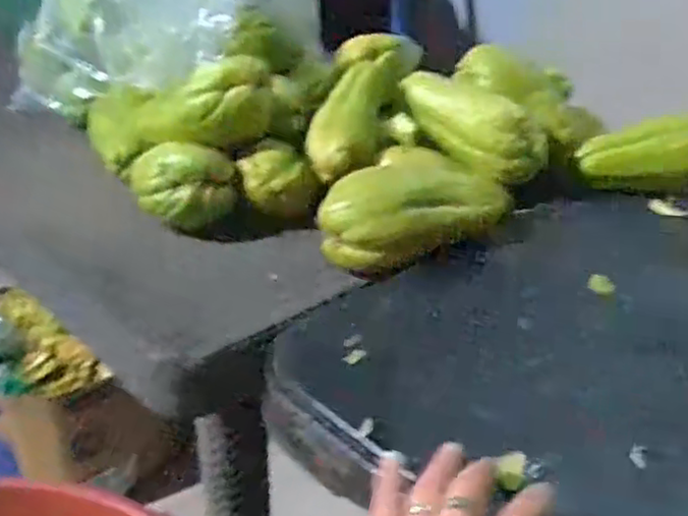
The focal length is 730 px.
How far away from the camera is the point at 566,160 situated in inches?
29.56

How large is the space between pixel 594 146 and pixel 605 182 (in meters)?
0.040

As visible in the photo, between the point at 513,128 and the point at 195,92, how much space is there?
11.81 inches

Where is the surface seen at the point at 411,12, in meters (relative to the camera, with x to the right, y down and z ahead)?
(0.159, -0.574, 1.701)

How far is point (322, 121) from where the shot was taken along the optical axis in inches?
27.51

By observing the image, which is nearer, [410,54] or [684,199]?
[684,199]

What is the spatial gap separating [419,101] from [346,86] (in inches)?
3.15

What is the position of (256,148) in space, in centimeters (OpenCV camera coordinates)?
(-8.2, -10.5, 69.8)

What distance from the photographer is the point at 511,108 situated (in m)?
0.699

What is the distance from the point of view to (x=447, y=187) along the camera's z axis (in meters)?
0.627

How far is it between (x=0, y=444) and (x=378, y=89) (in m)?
0.944

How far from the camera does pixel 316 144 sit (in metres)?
0.690

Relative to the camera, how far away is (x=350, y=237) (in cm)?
61.2

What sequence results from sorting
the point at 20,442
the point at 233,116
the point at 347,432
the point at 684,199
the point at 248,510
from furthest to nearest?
the point at 20,442
the point at 248,510
the point at 684,199
the point at 233,116
the point at 347,432

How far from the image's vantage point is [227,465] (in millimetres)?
794

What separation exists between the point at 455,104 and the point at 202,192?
0.854 feet

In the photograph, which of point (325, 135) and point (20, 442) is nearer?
point (325, 135)

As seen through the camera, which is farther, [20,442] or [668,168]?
[20,442]

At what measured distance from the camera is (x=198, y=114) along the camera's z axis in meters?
0.669

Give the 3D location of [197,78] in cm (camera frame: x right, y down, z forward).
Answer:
(-12.9, -15.9, 65.8)

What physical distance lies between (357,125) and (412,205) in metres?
0.121

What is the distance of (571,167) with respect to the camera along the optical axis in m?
0.752

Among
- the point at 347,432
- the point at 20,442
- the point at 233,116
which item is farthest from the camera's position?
the point at 20,442
